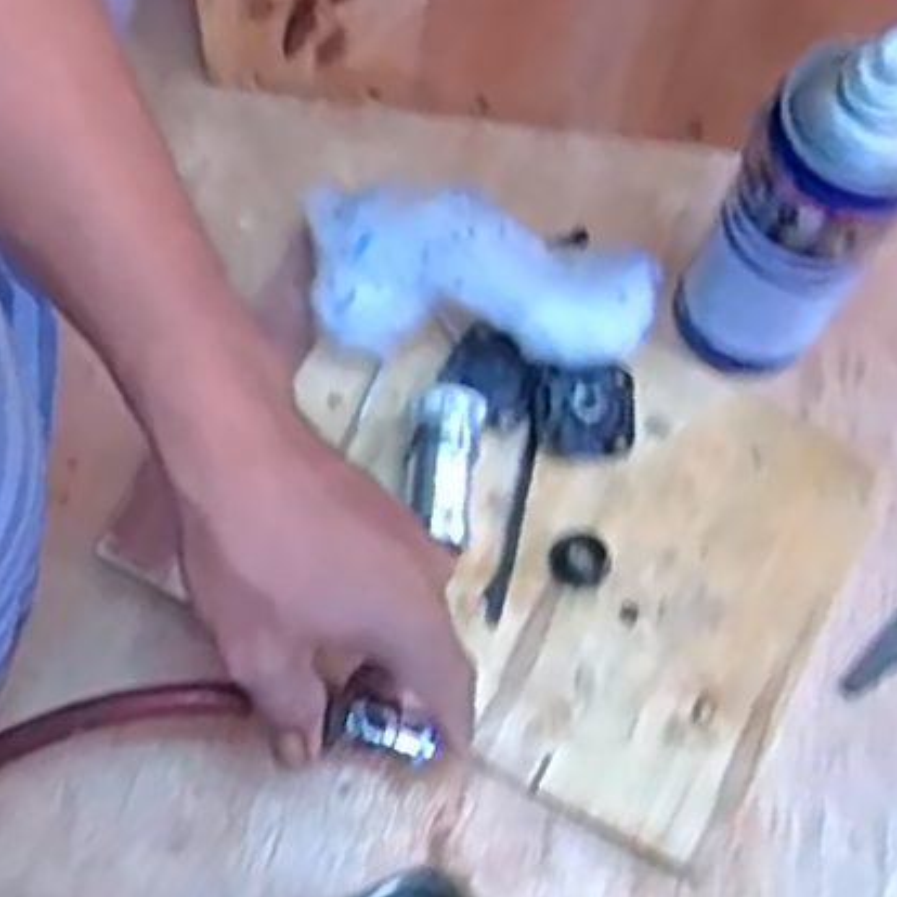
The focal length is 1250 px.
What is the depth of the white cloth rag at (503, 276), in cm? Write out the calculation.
Opposite edges: (314, 264), (658, 285)
True size: about 14.9 cm
Size in pixels = sqrt((658 - 314)^2 + (285 - 264)^2) = 345 px
Depth = focal length * true size / size in pixels = 1250 * 14.9 / 345 = 54.0 cm
